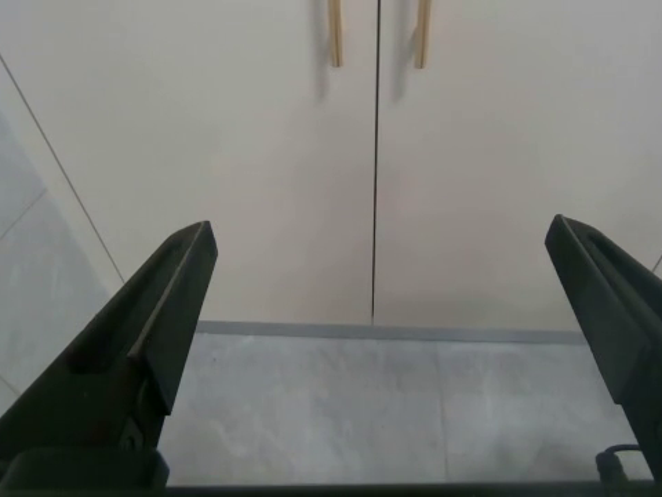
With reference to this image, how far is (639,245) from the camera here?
0.558 meters

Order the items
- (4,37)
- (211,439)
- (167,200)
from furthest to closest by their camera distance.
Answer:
(211,439)
(167,200)
(4,37)

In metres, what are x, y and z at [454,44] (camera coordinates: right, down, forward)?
(0.115, -0.191, 0.415)

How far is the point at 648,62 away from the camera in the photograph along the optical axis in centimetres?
40.6

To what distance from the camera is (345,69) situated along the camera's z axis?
44.2 cm

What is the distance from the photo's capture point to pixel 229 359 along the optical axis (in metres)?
0.831

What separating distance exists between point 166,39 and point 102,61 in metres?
0.077

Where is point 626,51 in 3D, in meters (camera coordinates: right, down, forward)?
(0.275, -0.183, 0.402)

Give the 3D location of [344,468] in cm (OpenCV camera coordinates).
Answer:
(1.9, 33.9, 67.7)

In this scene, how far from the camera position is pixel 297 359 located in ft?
2.710

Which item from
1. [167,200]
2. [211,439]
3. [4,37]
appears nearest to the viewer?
[4,37]

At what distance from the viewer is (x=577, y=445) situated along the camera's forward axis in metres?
0.667

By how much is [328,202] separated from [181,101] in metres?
0.201

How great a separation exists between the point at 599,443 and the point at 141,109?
794 mm

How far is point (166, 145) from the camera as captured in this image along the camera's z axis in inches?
20.67

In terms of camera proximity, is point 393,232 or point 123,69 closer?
point 123,69

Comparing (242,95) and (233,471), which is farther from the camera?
(233,471)

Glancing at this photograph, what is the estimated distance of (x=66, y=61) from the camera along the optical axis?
46.9cm

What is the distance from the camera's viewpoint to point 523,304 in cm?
66.0

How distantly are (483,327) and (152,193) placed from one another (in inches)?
20.85

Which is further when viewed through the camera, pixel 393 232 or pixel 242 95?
pixel 393 232

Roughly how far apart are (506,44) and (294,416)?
62.1 centimetres

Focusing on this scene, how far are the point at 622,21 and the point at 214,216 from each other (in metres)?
0.491
